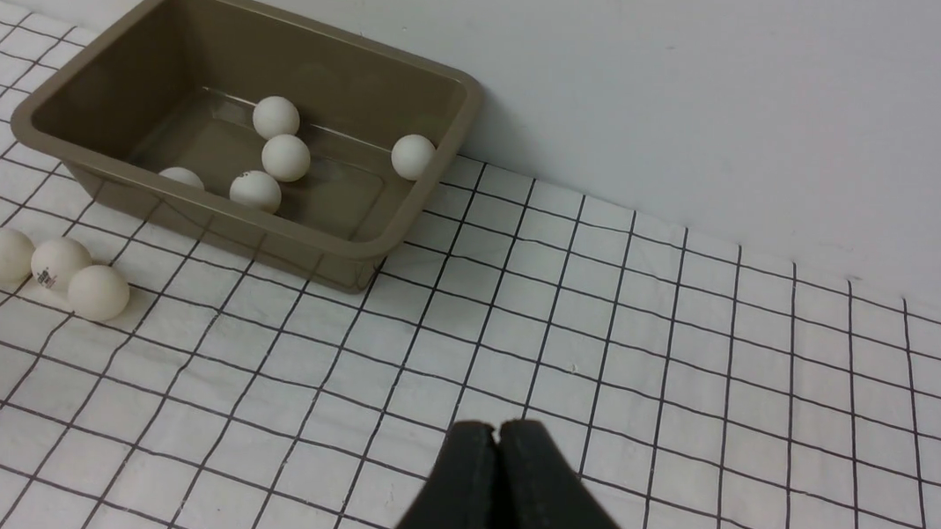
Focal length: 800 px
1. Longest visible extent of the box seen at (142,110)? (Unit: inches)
12 inches
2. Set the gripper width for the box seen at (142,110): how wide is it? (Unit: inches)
8 inches
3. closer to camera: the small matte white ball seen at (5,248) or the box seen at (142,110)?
The small matte white ball
